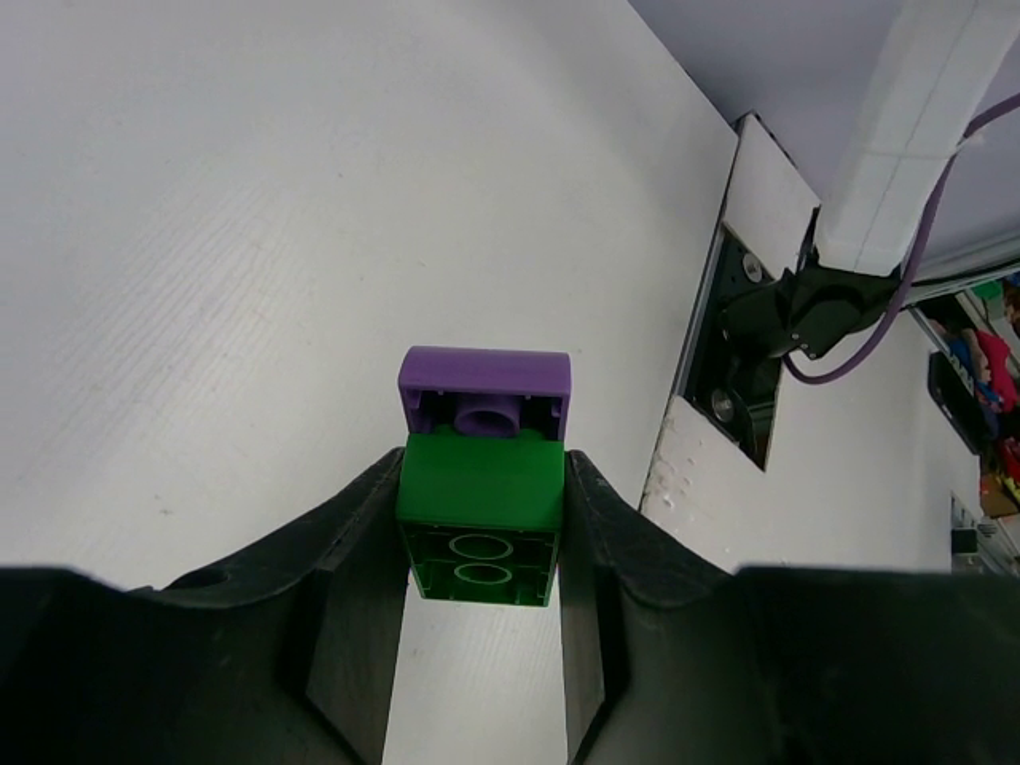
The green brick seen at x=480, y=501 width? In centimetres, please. about 3.0 cm
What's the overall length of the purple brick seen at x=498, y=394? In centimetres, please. about 3.1 cm
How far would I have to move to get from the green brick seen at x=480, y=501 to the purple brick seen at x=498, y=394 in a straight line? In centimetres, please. about 2.0 cm
